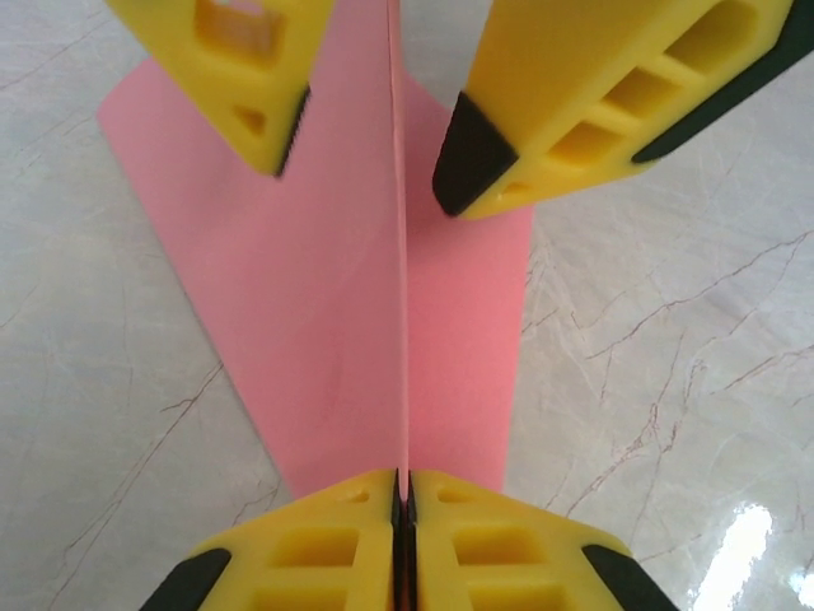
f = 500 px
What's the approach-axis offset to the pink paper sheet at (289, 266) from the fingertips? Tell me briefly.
5.5 centimeters or so.

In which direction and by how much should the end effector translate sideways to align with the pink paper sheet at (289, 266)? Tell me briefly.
Maybe 3.0 centimeters left.

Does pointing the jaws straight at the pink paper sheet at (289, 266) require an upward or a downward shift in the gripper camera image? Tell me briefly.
Up, in the camera frame.

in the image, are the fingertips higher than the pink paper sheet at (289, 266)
No.

